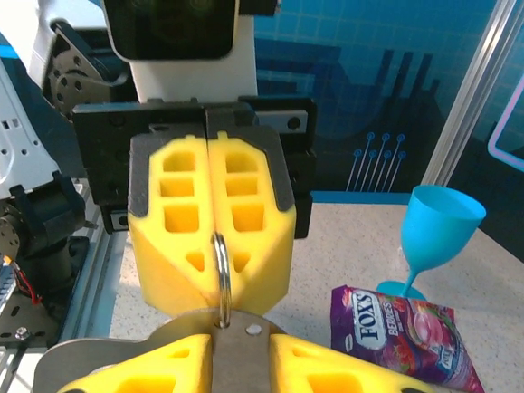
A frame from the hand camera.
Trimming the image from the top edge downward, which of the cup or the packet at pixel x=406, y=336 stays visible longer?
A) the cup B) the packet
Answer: B) the packet
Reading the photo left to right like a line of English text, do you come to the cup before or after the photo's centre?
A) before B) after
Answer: B) after
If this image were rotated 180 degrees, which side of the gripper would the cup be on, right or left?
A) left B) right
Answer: A) left
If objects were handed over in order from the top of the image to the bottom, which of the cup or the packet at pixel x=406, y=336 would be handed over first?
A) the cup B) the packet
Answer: A) the cup
